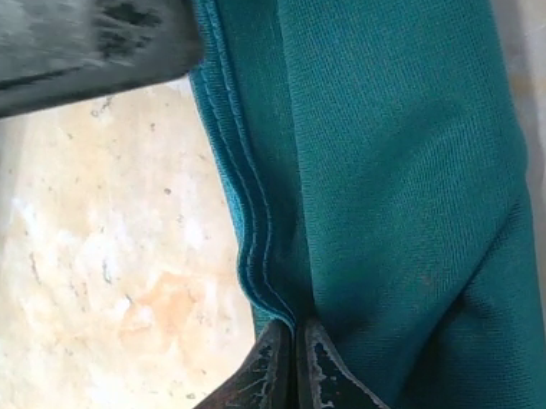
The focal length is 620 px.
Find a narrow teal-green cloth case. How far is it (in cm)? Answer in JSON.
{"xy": [349, 81], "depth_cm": 12.2}
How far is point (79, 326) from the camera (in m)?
0.209
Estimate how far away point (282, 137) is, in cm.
14.1
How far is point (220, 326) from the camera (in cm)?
17.3
